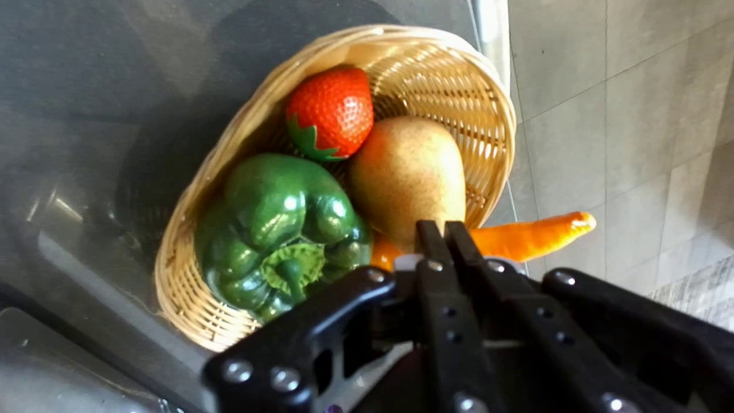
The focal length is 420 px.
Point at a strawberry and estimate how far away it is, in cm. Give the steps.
Location: (338, 109)
Edges: (322, 72), (337, 160)
Apparent span = sqrt((337 - 322)**2 + (160 - 72)**2) = 89 px
Actual span ~ 4.1 cm
Distance = focal length * actual span / apparent span = 420 * 4.1 / 89 = 19.3 cm
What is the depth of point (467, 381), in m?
0.074
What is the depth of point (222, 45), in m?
0.212
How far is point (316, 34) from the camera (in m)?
0.219
